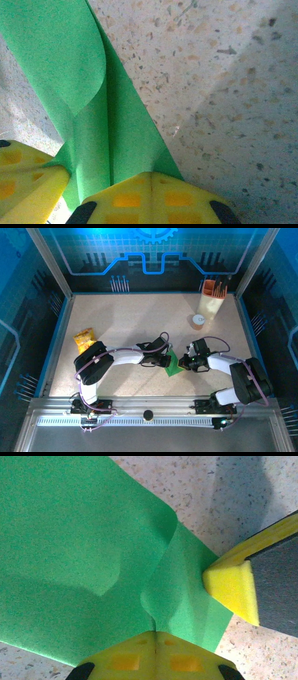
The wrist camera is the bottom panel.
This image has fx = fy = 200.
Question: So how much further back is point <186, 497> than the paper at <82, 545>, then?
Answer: Just about 24 millimeters.

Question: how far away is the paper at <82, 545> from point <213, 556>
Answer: About 82 millimeters apart.

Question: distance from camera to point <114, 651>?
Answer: Depth: 72 millimeters.

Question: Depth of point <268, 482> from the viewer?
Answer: It's 150 millimeters away.

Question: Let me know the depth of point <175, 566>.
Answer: It's about 117 millimeters away.

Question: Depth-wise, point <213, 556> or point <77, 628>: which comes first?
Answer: The nearer one is point <77, 628>.

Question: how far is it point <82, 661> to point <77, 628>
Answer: roughly 31 millimeters

